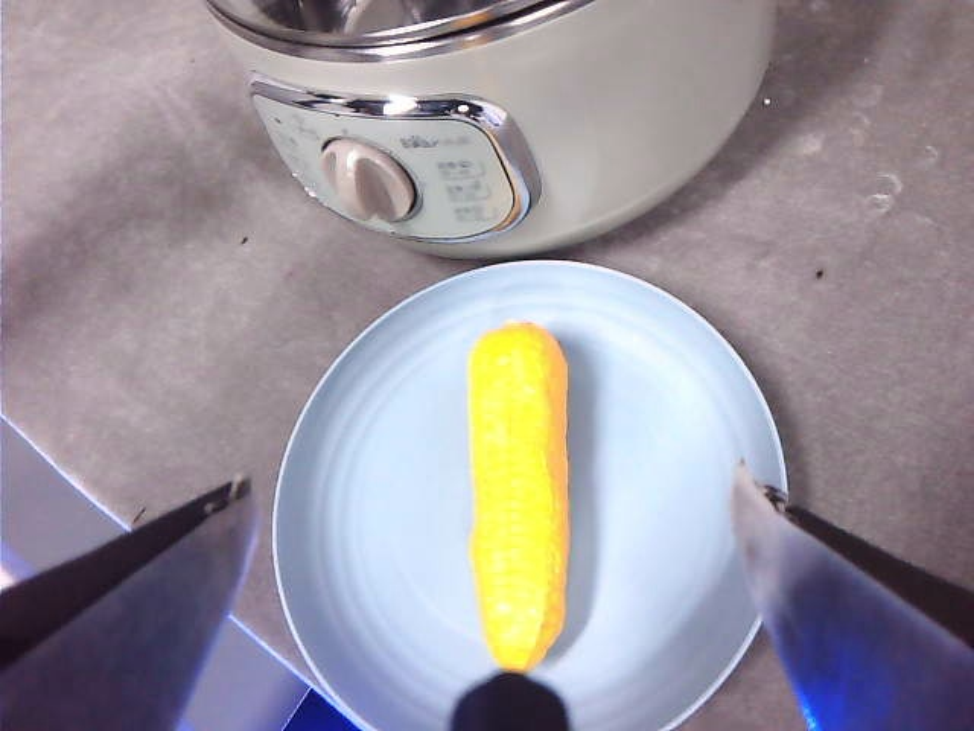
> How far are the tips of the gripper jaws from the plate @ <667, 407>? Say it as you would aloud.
seventeen centimetres
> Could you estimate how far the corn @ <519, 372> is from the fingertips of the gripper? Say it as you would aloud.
thirteen centimetres
